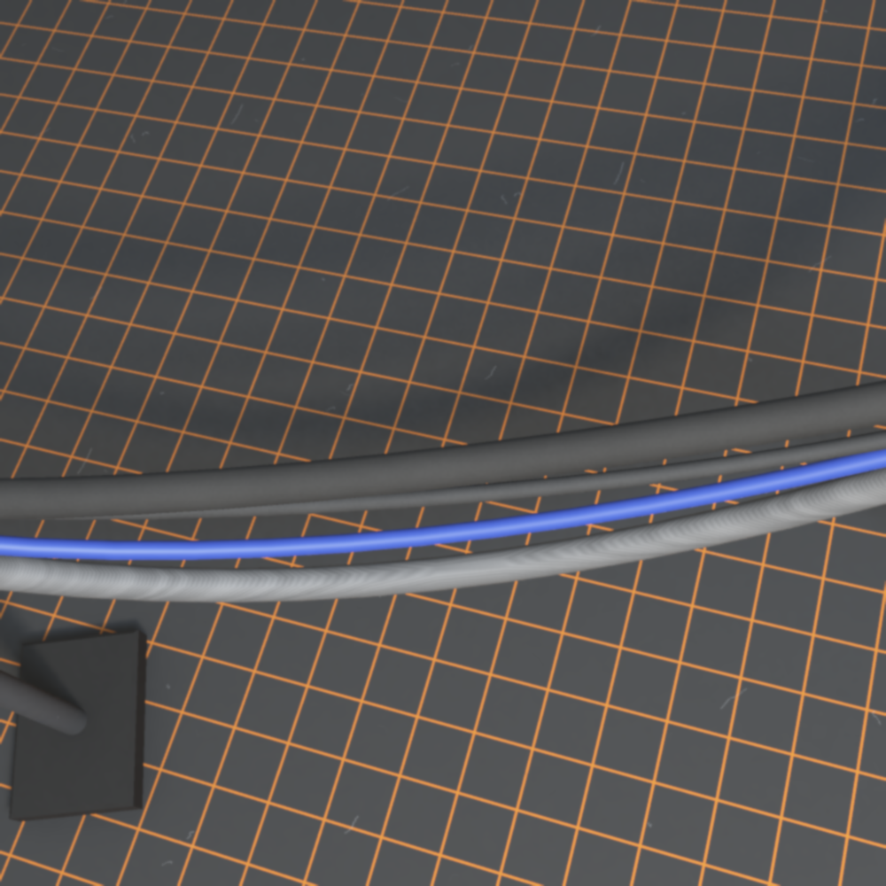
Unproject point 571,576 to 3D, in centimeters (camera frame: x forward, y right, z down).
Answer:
(53.6, 6.0, 6.2)

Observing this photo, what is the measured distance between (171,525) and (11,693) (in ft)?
0.442

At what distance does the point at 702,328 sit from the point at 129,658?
0.320 metres

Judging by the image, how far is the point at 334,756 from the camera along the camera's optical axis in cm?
51.7

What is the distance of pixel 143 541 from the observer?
0.332 m

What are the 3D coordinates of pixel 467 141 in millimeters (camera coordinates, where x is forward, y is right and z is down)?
(647, 14, -169)

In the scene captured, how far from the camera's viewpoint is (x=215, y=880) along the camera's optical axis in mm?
502

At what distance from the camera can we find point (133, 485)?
0.291m

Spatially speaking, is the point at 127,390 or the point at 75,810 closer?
the point at 75,810

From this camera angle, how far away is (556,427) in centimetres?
56.8

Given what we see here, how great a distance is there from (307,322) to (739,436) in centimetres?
36.4

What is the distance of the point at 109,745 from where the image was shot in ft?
1.697

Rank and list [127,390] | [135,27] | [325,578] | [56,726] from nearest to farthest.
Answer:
[325,578], [56,726], [127,390], [135,27]

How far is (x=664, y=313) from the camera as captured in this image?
1.922ft

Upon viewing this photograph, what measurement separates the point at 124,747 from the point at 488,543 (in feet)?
0.621

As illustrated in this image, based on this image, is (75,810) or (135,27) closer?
(75,810)

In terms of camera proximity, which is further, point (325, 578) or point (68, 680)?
point (68, 680)

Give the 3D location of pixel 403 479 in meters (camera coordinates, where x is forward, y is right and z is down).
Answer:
(0.292, -0.010, 0.009)

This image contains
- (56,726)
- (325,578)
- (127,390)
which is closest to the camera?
(325,578)

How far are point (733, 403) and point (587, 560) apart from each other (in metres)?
0.227

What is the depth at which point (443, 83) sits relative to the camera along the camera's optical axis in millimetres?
666

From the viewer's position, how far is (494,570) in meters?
0.367

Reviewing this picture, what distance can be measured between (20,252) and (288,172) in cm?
15.9
